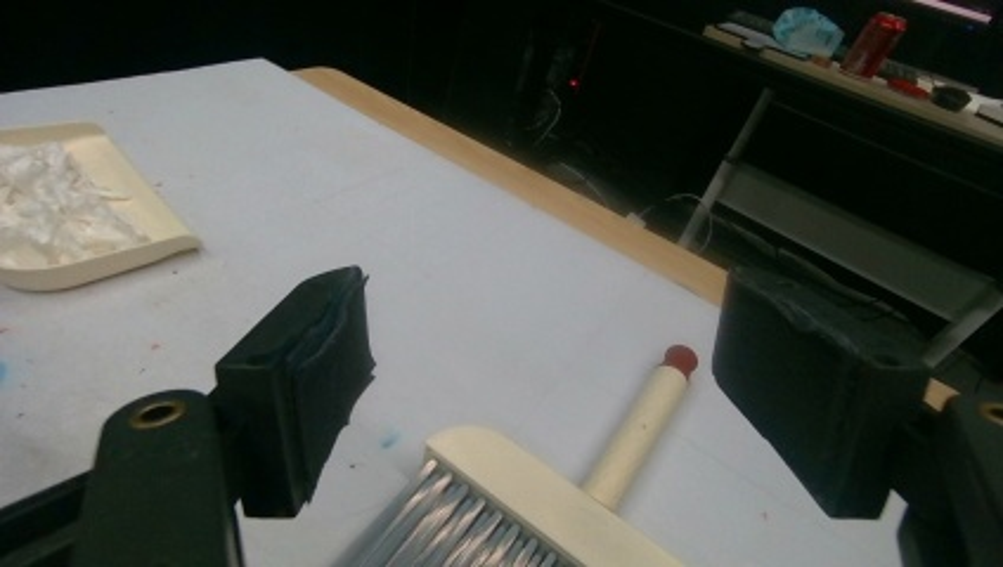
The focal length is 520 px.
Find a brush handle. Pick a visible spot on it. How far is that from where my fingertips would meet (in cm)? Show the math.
Where the fingertips would meet: pixel (540, 322), depth: about 11.2 cm
Brush handle: pixel (628, 450), depth: about 26.8 cm
Forward = object depth - fingertip depth = 26.8 - 11.2 = 15.6 cm
Right of the fingertips: about 5.8 cm
Down from the fingertips: about 7.8 cm
Straight-line distance = sqrt(forward^2 + right^2 + down^2) = sqrt(15.6^2 + 5.8^2 + 7.8^2) = 18.4 cm
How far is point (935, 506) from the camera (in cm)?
6.2
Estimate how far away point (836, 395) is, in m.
0.072
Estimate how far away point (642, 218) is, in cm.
178.7
